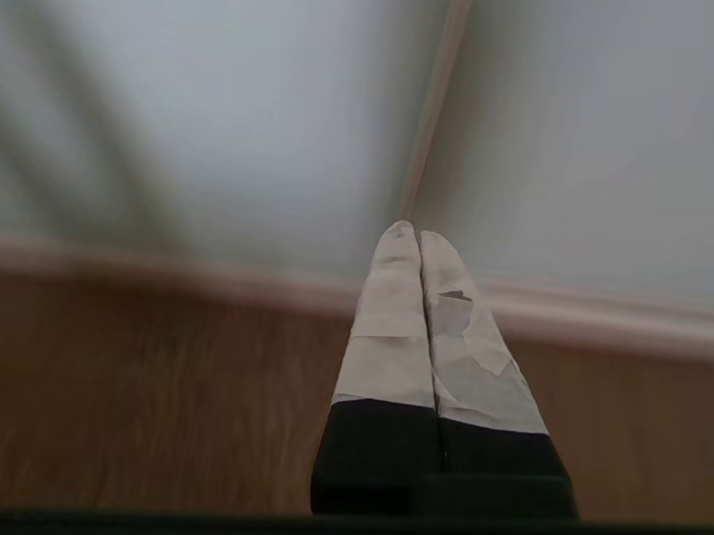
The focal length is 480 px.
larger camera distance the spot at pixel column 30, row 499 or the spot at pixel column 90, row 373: the spot at pixel column 90, row 373
